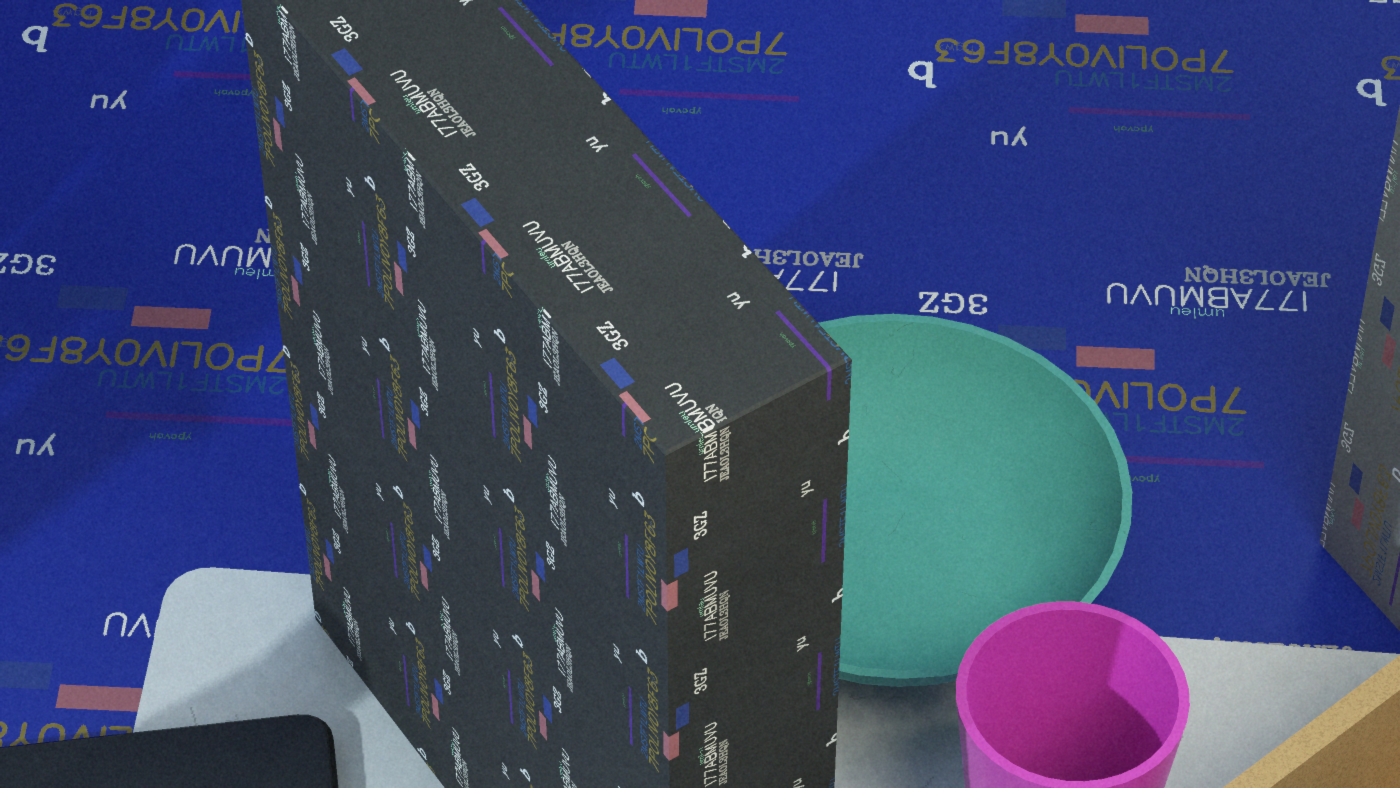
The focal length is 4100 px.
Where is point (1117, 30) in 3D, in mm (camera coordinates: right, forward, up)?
(148, 1448, 128)

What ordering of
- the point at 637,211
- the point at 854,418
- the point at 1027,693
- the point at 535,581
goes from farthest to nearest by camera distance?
the point at 854,418 → the point at 1027,693 → the point at 535,581 → the point at 637,211

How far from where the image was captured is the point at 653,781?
1.065m

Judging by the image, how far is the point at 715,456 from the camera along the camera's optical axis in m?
0.967

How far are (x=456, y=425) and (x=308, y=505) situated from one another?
16.4 centimetres

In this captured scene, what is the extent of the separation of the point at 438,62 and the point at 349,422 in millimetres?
154

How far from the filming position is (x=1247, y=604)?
1.283m

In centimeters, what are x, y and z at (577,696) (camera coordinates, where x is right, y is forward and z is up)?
(-3.3, 108.8, -8.0)

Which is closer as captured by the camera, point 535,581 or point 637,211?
point 637,211

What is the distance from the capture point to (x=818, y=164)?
55.36 inches

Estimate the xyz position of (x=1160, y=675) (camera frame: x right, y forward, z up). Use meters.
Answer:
(0.130, 1.160, -0.080)

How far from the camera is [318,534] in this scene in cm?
123.3

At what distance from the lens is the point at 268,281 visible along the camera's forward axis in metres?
1.372

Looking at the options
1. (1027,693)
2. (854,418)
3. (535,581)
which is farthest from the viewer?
(854,418)

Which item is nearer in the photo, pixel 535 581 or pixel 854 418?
pixel 535 581

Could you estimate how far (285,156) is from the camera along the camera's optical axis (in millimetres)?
1100

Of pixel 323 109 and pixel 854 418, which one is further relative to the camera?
pixel 854 418

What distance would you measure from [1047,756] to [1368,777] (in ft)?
0.307

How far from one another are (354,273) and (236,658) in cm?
21.6

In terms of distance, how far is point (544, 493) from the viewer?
40.92 inches

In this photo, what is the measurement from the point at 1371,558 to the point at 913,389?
0.156m

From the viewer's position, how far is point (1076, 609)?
1165 mm

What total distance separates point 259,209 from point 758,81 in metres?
0.181
